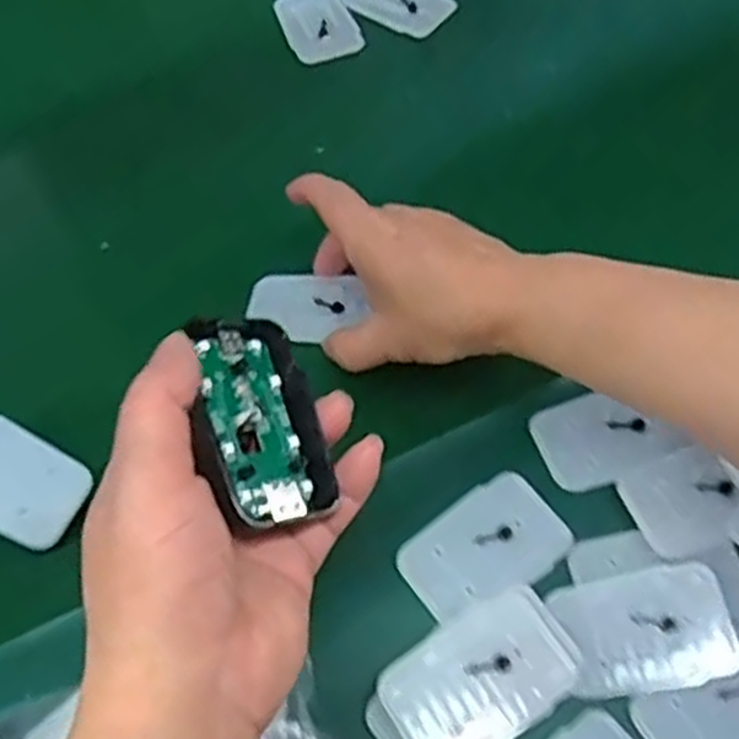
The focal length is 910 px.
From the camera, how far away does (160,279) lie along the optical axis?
85.6 cm

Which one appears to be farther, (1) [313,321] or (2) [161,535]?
(1) [313,321]

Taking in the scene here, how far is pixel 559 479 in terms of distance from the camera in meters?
0.410

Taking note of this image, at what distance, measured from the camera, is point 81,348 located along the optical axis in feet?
2.757

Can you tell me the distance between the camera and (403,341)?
406mm

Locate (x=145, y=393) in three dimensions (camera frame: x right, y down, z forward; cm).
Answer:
(-6.3, 0.7, 25.6)

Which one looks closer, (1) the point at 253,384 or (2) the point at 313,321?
(1) the point at 253,384

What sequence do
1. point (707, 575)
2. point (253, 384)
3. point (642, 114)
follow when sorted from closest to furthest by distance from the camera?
point (253, 384), point (707, 575), point (642, 114)

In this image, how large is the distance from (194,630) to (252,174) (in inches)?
26.35

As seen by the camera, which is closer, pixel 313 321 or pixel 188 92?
pixel 313 321

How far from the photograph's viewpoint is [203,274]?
85.8cm

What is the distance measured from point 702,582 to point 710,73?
426mm

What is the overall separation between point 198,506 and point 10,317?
0.647 m

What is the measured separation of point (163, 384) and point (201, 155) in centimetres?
63.7

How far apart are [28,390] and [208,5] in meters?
0.384

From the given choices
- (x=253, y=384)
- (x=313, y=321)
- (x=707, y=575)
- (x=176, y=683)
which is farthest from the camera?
(x=313, y=321)

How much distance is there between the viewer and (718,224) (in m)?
0.663

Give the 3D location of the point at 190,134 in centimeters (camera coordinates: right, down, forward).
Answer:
(-16.6, -21.8, 85.3)

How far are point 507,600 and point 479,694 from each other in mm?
39

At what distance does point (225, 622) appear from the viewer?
9.45 inches

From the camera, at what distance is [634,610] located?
36.9 centimetres

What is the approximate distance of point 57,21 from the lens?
2.700ft

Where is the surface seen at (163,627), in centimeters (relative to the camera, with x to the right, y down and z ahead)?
(-5.3, 6.6, 22.9)
